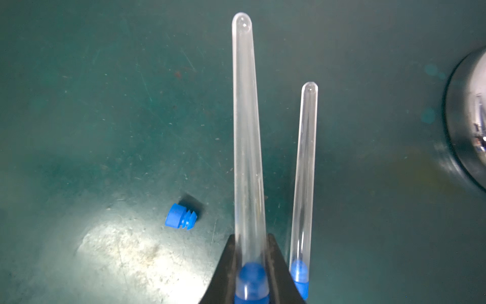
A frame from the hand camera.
**Question:** Longest visible extent of the blue stopper @ (x=181, y=219)? I need it in meters.
**Answer:** 0.021 m

**Question:** Please tell me the depth of the blue stopper @ (x=181, y=219) as seen from the camera. I need it in meters.
**Answer:** 0.132 m

